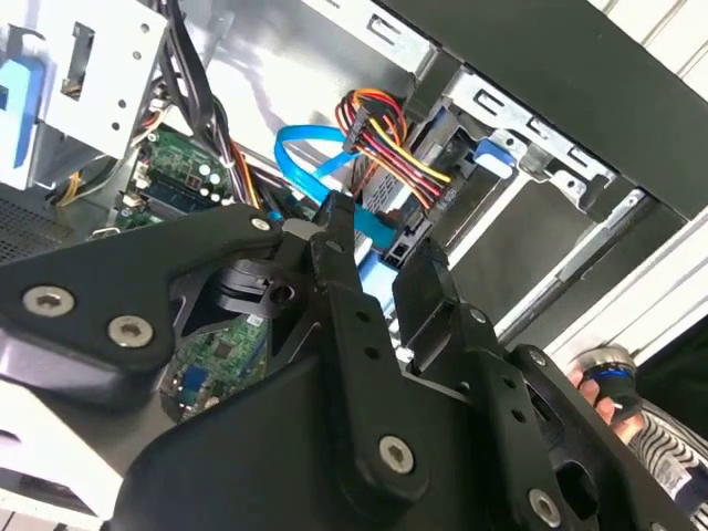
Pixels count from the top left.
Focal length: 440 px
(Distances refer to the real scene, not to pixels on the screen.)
The straight-line distance between the spot at pixel (446, 232) and the spot at pixel (608, 95) is 8.7 centimetres.
The estimated distance from the spot at pixel (583, 266) to the spot at pixel (216, 151) is 21.8 centimetres.
For the spot at pixel (670, 111) versus the spot at pixel (583, 266), closer to the camera is the spot at pixel (670, 111).
The camera's distance to the spot at pixel (216, 151) is greater than its distance to the spot at pixel (522, 454) by 19.7 centimetres.
Out of the spot at pixel (446, 232) and the spot at pixel (608, 95), closest to the camera is the spot at pixel (608, 95).
The range from the camera to the spot at pixel (538, 141) is 17.2 centimetres.
The distance from the spot at pixel (522, 454) to the spot at pixel (538, 141) is 13.3 centimetres.
